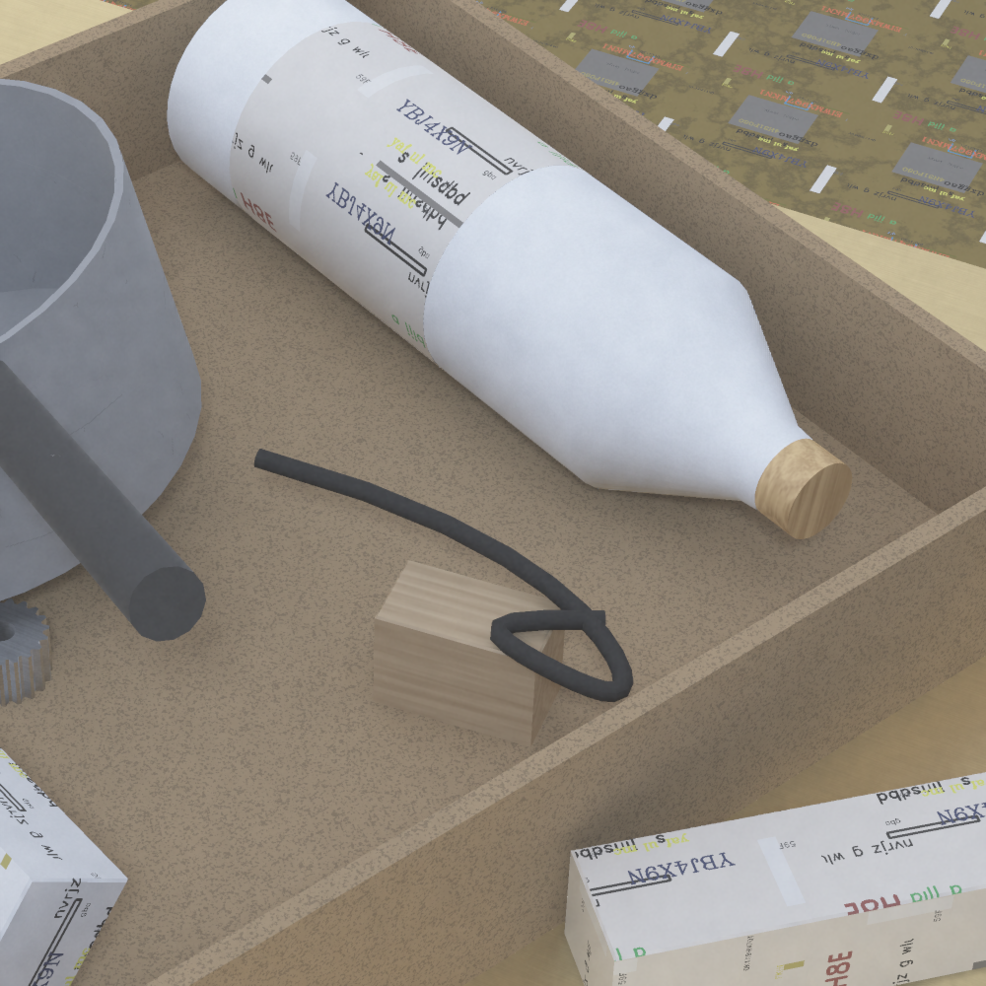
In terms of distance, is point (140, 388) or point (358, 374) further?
point (358, 374)

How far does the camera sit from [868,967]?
957 millimetres

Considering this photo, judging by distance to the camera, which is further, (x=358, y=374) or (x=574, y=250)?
(x=358, y=374)

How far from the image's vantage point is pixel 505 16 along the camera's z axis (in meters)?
3.030

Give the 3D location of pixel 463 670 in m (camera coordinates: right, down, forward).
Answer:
(-0.009, 0.057, 1.020)

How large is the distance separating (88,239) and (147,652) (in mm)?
158

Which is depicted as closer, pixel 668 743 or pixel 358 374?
pixel 668 743

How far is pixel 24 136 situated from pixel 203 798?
0.248 metres

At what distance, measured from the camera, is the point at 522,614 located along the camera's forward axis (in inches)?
39.84

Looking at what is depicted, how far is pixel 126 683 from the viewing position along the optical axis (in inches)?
41.27

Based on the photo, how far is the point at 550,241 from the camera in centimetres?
109.5

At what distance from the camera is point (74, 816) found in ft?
3.293

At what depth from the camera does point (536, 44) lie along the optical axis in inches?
47.58

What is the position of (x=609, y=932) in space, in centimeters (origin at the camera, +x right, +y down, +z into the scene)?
(3.4, 12.8, 92.8)

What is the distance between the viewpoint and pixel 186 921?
0.973 meters

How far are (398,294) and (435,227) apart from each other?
3.0 cm

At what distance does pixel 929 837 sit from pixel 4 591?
31.0cm
